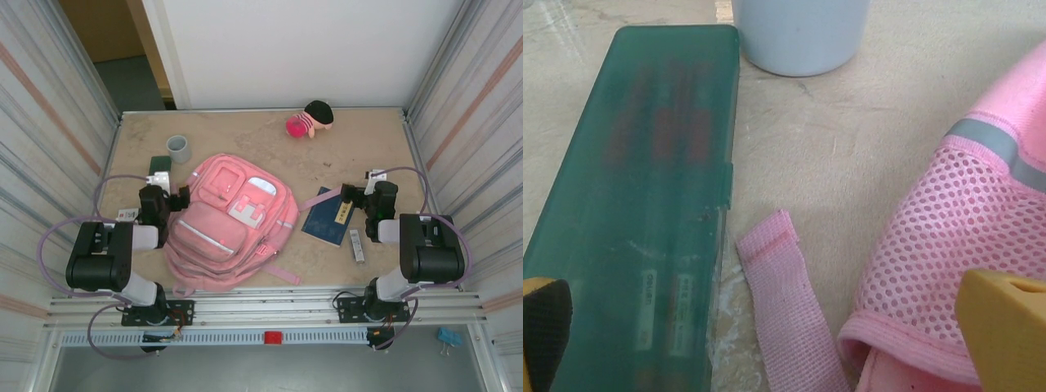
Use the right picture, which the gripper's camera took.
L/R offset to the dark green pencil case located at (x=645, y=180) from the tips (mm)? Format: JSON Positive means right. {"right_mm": -44}
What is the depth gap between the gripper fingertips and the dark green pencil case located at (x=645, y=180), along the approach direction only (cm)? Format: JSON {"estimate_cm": 6.2}
